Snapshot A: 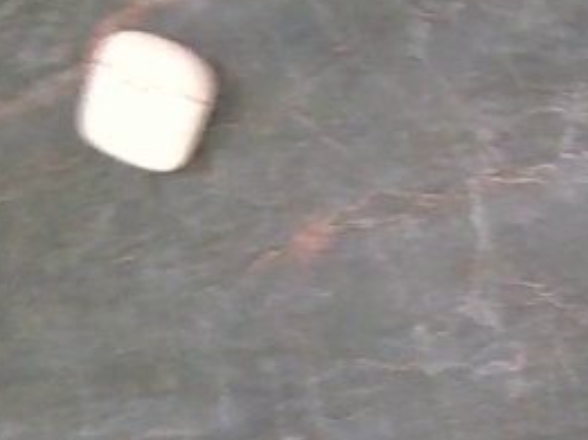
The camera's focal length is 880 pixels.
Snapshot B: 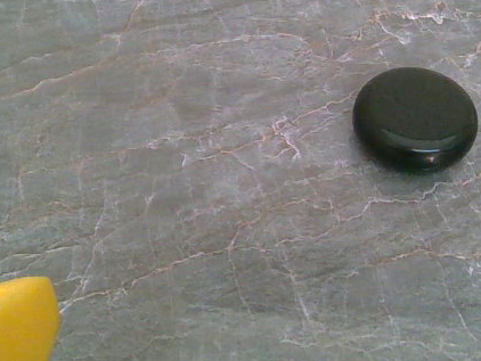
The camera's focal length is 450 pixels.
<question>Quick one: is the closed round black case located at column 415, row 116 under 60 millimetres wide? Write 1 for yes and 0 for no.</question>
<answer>1</answer>
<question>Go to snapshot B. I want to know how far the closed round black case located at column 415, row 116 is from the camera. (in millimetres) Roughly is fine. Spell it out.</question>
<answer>One hundred seventy-six millimetres.</answer>
